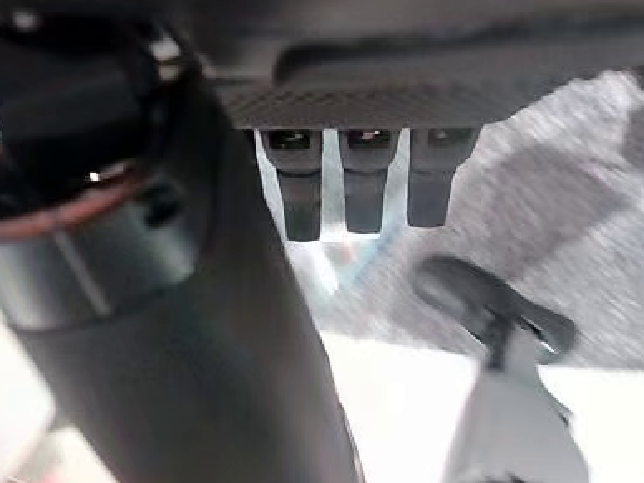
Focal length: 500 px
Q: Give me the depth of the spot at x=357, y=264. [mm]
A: about 682 mm
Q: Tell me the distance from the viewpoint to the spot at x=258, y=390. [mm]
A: about 69 mm
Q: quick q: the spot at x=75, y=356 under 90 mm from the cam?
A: yes
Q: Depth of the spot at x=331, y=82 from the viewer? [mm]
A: about 62 mm
